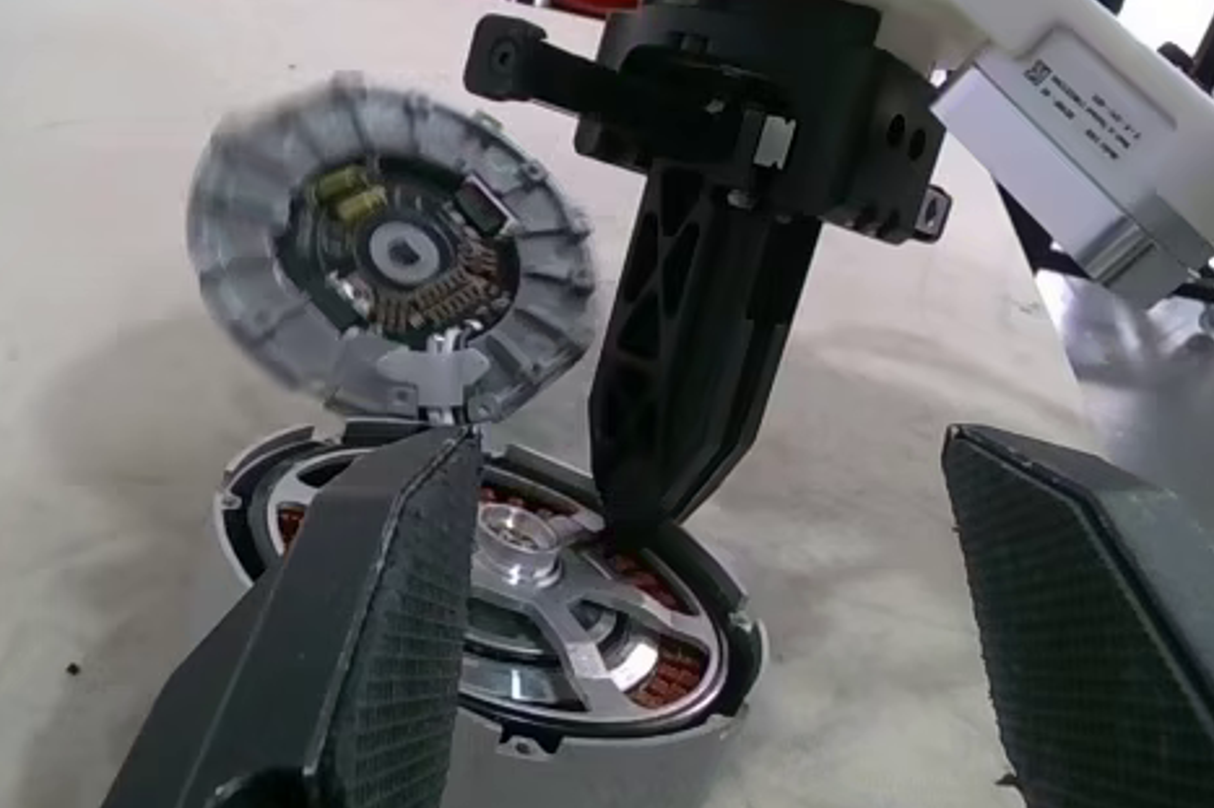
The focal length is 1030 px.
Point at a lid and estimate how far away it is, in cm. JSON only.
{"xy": [388, 255], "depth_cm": 19.5}
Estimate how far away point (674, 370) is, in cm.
17.7
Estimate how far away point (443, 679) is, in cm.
8.5
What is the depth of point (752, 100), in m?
0.16
